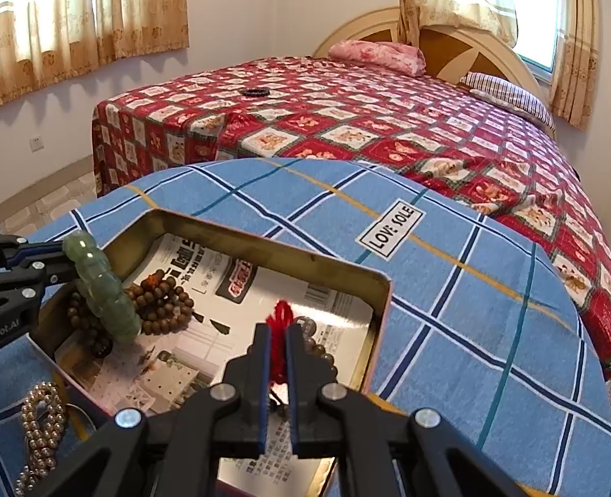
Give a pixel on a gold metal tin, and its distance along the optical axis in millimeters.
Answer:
(234, 235), 217 millimeters

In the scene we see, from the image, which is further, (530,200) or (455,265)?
(530,200)

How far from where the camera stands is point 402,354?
0.640 feet

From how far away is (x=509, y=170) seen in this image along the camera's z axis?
506mm

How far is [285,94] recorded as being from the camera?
78.7 centimetres

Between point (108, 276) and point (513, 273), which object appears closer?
point (108, 276)

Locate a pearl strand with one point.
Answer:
[41, 423]

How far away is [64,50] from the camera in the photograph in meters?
1.00

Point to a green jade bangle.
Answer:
(100, 295)

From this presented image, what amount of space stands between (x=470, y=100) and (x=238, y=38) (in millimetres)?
1865

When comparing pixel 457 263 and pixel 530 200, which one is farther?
pixel 530 200

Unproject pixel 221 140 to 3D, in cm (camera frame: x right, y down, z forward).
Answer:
(-16.0, -21.1, 55.0)

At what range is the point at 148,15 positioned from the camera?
130.7 centimetres

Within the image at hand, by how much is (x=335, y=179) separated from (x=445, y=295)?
184 mm

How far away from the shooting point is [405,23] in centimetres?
163.5

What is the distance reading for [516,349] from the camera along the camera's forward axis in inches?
7.54

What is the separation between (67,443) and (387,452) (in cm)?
19.2

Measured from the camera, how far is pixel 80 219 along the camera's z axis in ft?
0.85

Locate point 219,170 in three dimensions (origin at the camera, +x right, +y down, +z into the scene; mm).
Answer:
(-104, -95, 350)

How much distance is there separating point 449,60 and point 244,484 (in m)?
2.35
